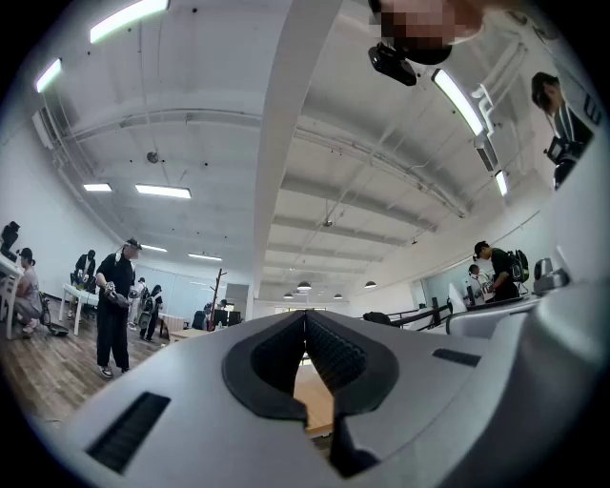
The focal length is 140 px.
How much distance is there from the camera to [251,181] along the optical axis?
293.2 cm

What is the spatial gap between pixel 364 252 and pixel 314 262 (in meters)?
2.346

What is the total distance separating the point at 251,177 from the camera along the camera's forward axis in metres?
2.847

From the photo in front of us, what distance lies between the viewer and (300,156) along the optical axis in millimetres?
2423

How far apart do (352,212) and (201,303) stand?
6554 millimetres

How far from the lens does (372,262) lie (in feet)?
22.878

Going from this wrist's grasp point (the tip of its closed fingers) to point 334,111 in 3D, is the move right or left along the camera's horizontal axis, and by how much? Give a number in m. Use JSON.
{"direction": "right", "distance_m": 0.402}

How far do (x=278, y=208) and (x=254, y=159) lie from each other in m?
1.518

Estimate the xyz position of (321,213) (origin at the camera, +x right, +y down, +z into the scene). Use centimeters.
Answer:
(47.2, -81.1, 404.9)

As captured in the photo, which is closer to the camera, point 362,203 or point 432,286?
point 362,203

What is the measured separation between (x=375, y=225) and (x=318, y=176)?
109.75 inches

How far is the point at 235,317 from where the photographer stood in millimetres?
4093

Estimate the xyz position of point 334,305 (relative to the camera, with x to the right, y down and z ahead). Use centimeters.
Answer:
(142.8, 312.8, 671.1)

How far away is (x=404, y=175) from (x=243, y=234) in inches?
195.16

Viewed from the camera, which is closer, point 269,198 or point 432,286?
point 269,198

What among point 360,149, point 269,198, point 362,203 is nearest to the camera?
point 269,198

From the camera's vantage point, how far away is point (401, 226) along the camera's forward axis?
14.967ft

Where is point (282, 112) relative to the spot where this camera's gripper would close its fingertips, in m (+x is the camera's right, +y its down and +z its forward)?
(-0.141, -0.820, 0.568)

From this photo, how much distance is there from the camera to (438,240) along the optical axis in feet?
14.870

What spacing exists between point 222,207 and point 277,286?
439.7cm

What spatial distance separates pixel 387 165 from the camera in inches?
85.61

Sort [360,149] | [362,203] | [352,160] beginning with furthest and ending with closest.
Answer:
[362,203] → [352,160] → [360,149]

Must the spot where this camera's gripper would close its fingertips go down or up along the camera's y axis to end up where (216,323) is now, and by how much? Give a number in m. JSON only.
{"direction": "down", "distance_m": 2.416}

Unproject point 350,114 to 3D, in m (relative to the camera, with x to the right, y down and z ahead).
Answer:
(0.653, -1.849, 1.633)

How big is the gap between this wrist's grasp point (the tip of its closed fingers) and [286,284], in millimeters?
6971

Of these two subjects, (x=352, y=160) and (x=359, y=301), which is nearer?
(x=352, y=160)

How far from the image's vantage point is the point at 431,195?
2798 mm
